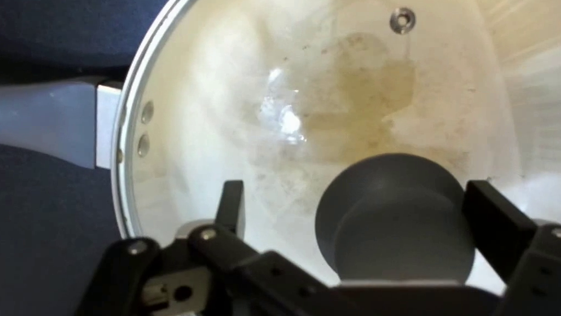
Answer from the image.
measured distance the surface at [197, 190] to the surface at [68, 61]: 4.6 inches.
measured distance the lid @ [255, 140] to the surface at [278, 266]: 6.9 inches.
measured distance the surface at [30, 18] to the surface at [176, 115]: 4.4 inches.
